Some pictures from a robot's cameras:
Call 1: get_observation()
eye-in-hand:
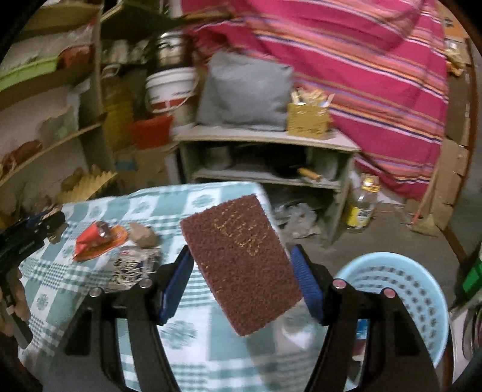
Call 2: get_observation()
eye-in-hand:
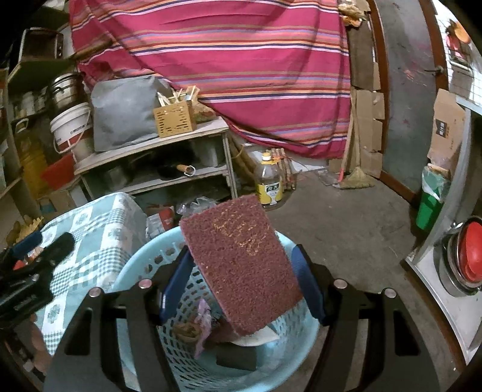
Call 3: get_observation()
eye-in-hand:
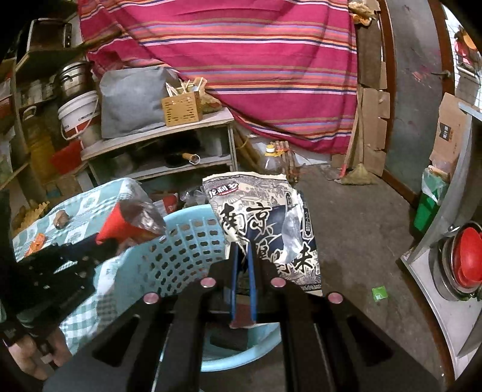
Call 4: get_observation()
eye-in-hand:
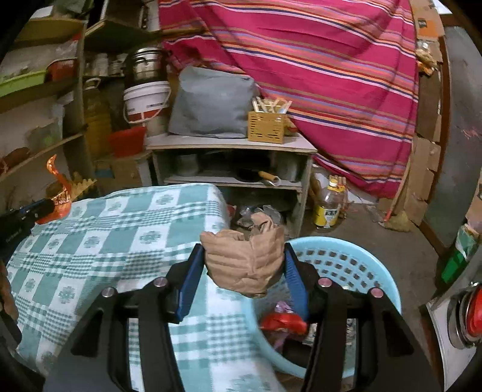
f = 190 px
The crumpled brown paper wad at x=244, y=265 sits 9.8 cm from the camera.
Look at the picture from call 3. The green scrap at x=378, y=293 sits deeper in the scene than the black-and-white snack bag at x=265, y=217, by 42.1 cm.
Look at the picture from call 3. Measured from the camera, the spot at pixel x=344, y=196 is 111.9 cm away.
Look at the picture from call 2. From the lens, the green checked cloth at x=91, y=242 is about 29.0 cm away.
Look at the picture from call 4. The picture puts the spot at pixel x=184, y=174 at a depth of 95.4 cm.
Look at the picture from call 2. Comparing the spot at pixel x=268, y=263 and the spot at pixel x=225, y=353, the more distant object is the spot at pixel x=225, y=353.
